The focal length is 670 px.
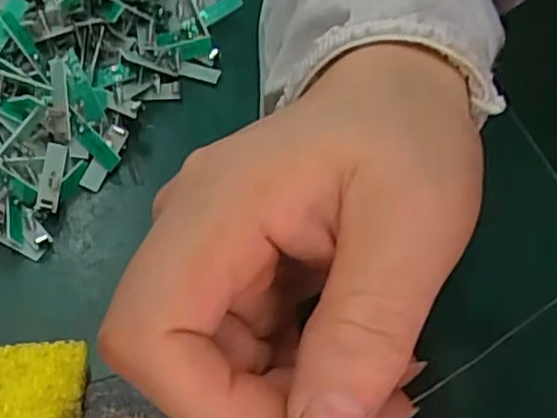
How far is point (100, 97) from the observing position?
29.0cm

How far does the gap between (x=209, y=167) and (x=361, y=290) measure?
40 millimetres

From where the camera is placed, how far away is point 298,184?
0.144m

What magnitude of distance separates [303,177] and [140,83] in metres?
0.186

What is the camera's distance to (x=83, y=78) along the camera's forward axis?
0.943 feet

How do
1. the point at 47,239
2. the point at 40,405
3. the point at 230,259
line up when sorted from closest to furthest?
the point at 230,259 < the point at 40,405 < the point at 47,239

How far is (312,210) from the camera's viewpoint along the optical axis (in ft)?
0.485

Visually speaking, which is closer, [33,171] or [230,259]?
[230,259]

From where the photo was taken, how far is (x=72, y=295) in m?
0.246

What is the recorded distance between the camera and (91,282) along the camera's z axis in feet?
0.821

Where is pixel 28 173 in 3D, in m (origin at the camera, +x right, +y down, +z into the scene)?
(-0.102, -0.015, 0.267)

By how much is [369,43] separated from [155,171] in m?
0.125

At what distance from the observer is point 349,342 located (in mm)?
133

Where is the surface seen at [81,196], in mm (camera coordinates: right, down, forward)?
(-82, -6, 273)

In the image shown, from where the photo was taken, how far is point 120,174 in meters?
0.285

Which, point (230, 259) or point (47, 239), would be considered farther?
point (47, 239)

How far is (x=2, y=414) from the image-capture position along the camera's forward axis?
19.1 cm

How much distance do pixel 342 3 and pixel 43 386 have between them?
5.78 inches

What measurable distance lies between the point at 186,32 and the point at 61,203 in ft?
0.384

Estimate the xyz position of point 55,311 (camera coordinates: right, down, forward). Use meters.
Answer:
(-0.084, 0.038, 0.241)

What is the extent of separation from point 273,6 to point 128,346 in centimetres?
20.4

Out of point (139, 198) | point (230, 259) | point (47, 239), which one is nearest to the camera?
point (230, 259)

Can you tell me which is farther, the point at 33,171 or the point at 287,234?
the point at 33,171
